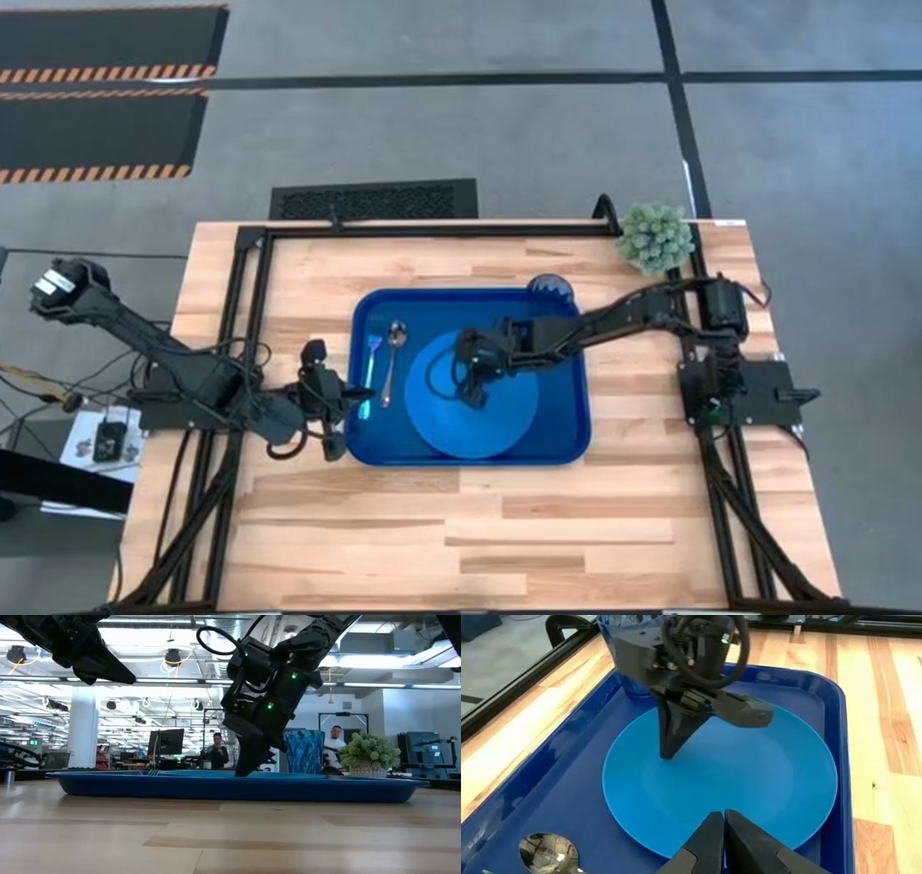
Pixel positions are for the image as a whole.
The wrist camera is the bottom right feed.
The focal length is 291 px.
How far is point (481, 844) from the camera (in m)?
0.282
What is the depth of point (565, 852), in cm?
25.3
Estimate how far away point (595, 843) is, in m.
0.282
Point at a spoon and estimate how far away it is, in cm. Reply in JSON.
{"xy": [546, 854], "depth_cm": 25.1}
